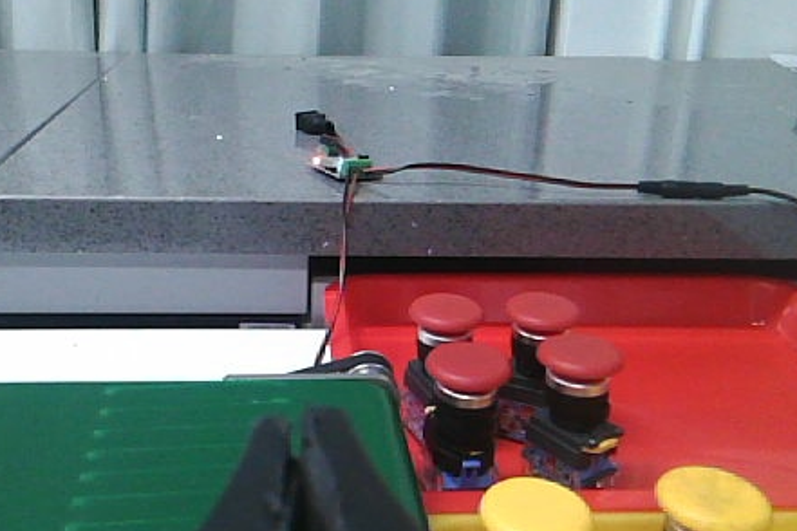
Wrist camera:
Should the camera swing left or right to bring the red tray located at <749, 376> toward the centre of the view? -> Right
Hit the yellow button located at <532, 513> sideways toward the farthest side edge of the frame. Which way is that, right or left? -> Left
